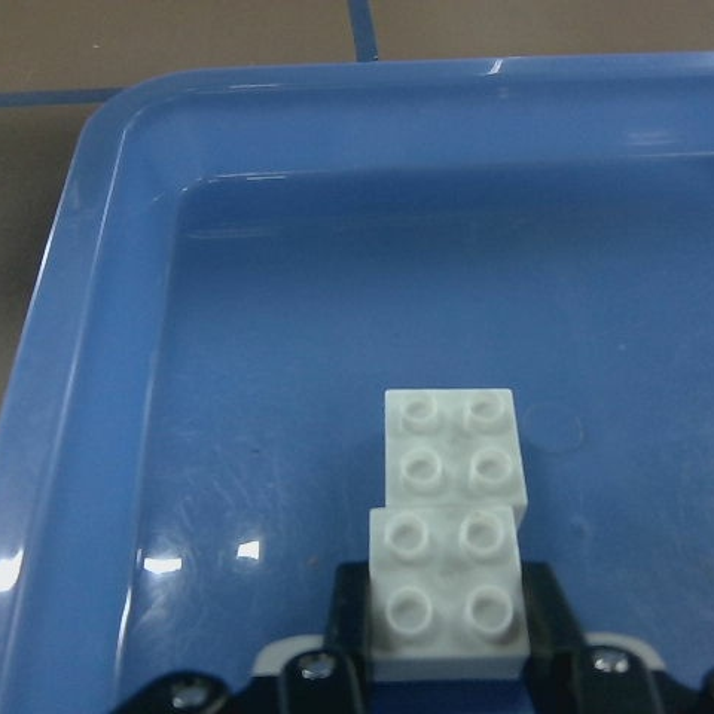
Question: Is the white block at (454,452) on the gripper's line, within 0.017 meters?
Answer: nope

